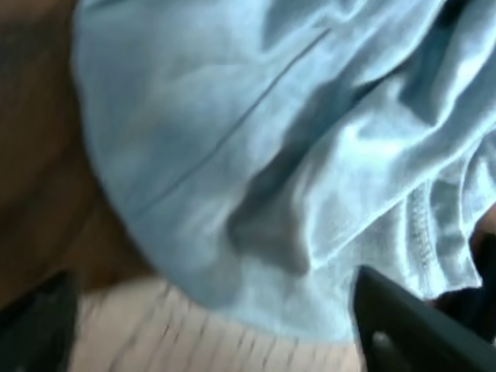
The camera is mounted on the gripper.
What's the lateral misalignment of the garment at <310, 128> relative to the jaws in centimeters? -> Right by 3.0 cm
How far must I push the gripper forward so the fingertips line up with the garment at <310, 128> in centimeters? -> 4.0 cm
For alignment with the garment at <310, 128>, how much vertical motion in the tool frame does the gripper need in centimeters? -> Up by 3.2 cm
